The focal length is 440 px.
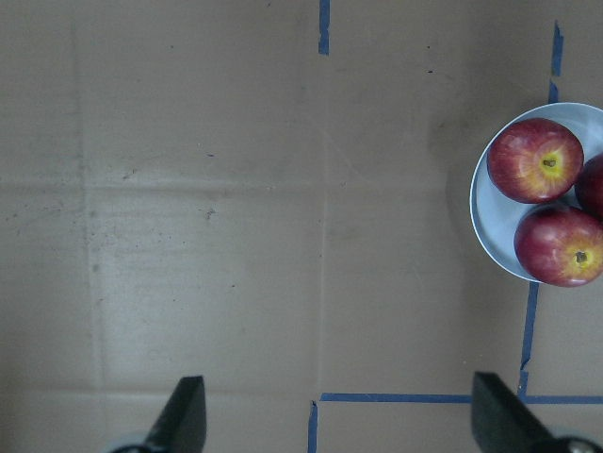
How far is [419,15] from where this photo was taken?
43.2cm

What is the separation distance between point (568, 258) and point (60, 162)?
508 mm

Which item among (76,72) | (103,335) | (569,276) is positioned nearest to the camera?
(569,276)

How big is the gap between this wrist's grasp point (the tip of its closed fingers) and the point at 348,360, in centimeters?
34.6

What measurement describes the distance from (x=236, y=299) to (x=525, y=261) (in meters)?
0.299

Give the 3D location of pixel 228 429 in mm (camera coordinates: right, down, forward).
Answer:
(-86, 233, 504)

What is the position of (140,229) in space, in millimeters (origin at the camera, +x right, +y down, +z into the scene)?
(-172, 2, 465)

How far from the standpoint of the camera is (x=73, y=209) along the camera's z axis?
1.513 feet

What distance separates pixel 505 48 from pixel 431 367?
34.7 centimetres

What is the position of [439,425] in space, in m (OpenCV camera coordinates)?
(0.159, 0.228, 0.506)

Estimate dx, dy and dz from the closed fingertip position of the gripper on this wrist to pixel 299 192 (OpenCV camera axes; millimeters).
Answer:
(-16, -95, 299)

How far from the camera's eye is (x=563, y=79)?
1.450 feet

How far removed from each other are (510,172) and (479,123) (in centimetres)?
7.8

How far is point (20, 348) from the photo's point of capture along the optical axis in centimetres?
48.5

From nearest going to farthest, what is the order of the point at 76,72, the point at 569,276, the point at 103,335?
the point at 569,276
the point at 76,72
the point at 103,335

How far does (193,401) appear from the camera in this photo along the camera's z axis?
0.435 ft

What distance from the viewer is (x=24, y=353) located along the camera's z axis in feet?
1.596

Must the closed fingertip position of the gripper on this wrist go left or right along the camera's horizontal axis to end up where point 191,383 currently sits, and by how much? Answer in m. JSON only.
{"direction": "left", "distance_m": 0.049}

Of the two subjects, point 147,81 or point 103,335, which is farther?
point 103,335

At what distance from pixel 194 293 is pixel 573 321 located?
421 millimetres

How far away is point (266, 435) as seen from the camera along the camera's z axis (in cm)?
50.6

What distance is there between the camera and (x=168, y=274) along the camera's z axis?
47.3cm

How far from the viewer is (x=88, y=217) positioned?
46.3 centimetres

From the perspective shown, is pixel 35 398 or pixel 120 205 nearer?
pixel 120 205

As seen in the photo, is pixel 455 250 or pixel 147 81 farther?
pixel 455 250

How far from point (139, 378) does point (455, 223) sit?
0.389m

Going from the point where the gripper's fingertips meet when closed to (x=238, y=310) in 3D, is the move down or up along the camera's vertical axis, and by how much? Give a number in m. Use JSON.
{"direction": "down", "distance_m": 0.033}
